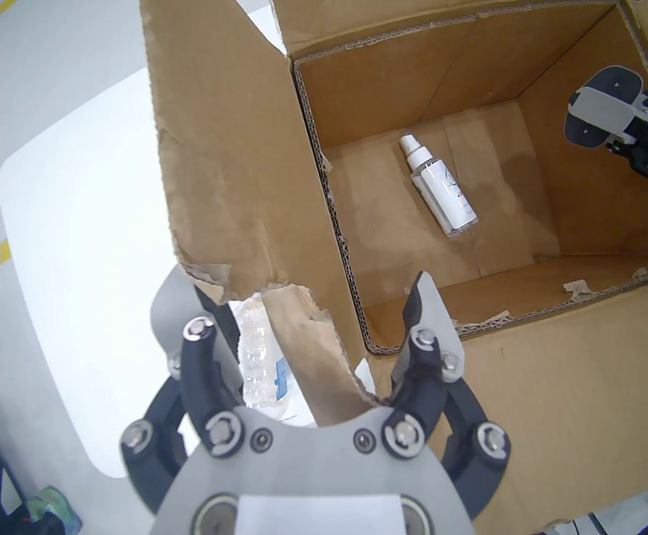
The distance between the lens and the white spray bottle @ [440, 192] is 0.308 m.
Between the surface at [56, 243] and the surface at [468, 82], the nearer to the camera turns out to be the surface at [468, 82].
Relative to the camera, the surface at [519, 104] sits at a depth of 0.324 m.
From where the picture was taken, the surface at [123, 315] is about 0.359 m away.
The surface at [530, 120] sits 0.316 m from the camera.
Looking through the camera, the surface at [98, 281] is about 0.360 m away.
